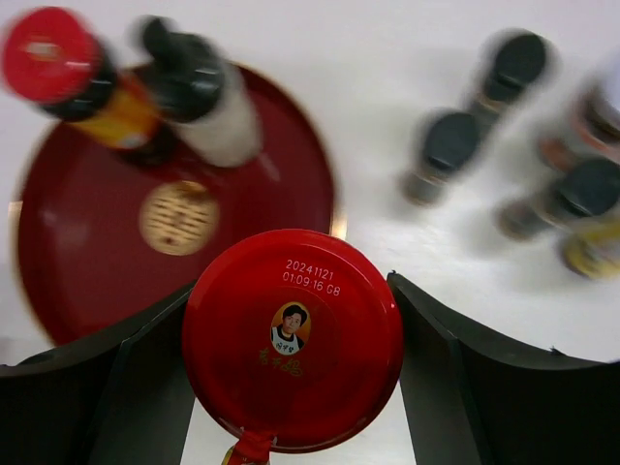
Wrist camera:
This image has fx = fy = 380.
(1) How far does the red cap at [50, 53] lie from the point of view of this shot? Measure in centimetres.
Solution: 23.7cm
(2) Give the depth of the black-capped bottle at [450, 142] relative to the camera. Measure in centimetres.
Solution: 23.5cm
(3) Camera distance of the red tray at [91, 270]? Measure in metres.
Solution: 0.355m
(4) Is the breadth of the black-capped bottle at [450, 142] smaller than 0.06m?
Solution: yes
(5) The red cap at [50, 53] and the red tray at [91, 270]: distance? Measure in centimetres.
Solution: 19.3cm
